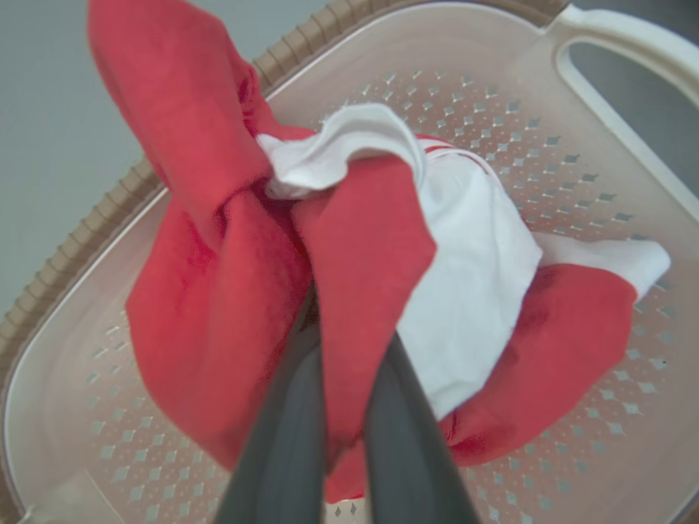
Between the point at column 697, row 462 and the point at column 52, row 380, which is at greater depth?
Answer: The point at column 52, row 380, it's more distant.
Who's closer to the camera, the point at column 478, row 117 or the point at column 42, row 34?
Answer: Looks like the point at column 478, row 117.
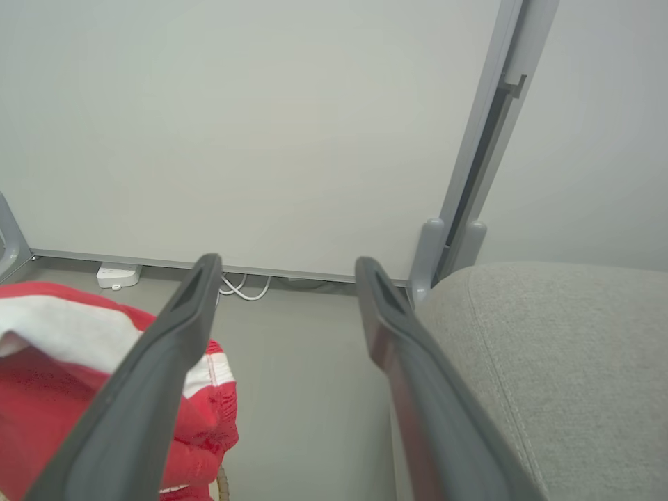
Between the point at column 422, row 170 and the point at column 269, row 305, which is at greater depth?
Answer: The point at column 269, row 305, it's more distant.
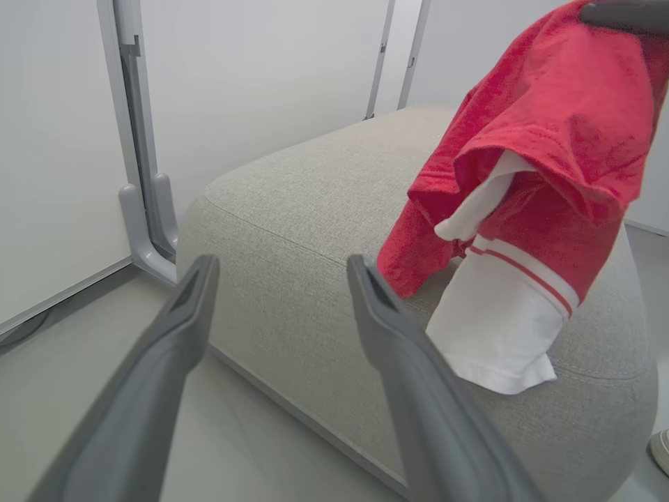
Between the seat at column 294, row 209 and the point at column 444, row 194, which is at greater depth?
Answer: The seat at column 294, row 209, it's more distant.
